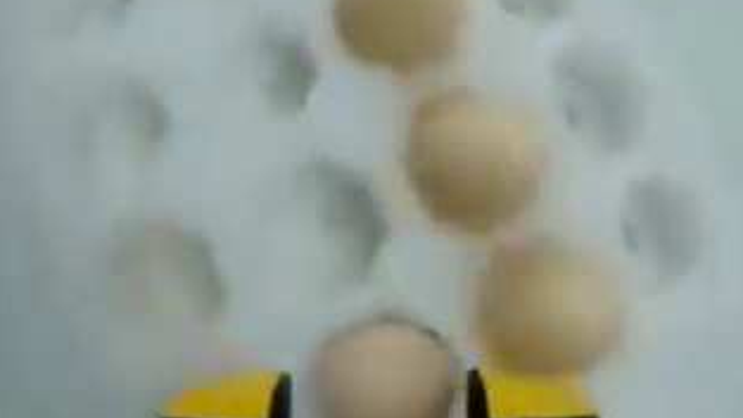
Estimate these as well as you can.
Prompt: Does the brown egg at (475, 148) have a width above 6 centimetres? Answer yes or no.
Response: no

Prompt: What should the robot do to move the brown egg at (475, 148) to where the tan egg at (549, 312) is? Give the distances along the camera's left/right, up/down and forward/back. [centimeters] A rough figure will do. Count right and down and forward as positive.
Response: 2, 5, -1

